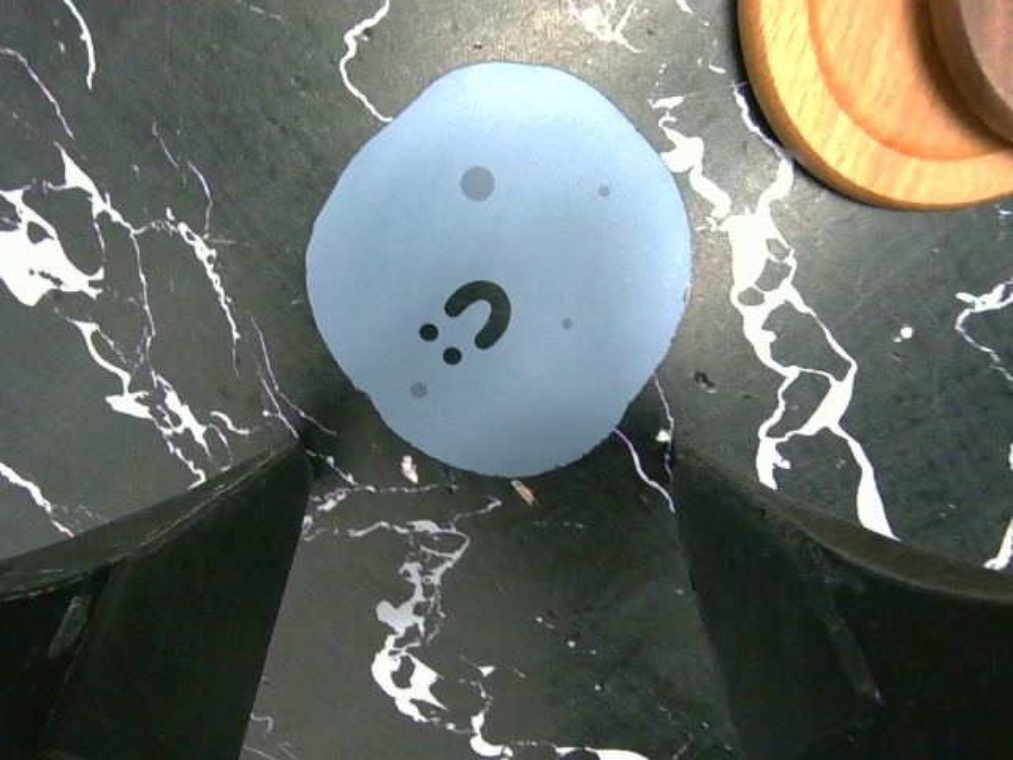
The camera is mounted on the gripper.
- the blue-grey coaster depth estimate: 137 millimeters
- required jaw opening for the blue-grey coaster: 83 millimeters
